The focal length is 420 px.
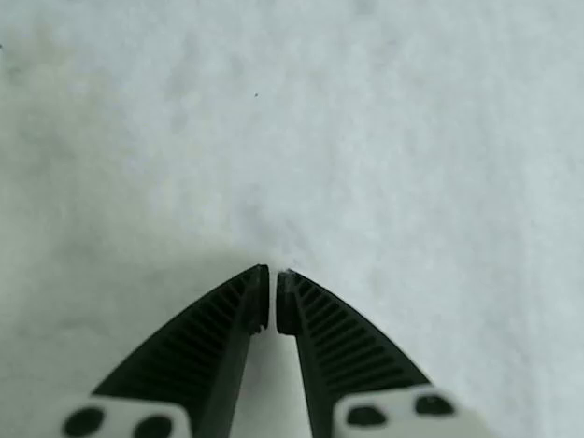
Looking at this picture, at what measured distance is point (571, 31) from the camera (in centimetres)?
13.9

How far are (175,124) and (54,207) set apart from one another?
47 millimetres

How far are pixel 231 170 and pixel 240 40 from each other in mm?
44

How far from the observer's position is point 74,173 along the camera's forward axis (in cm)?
14.0

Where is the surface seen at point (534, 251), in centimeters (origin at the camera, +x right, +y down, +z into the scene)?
(7.7, 1.0, 13.3)

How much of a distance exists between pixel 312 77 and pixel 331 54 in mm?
10

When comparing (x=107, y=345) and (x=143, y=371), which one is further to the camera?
(x=107, y=345)

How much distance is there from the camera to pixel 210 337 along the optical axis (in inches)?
3.88

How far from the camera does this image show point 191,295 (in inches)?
5.33

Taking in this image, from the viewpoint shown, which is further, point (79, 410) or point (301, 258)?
point (301, 258)

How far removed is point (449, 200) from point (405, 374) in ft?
0.219

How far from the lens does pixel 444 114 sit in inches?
5.41

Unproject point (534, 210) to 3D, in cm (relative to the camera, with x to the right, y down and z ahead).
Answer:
(7.7, -0.3, 13.3)

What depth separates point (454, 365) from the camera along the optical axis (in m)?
0.131

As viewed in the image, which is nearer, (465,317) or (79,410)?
(79,410)

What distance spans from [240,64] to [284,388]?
0.348 feet

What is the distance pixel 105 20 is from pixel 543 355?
0.180 meters

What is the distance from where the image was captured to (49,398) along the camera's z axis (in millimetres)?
134

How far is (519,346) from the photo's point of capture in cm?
13.0

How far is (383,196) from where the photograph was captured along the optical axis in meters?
0.136

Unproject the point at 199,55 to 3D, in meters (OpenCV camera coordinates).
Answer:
(-0.031, -0.055, 0.142)
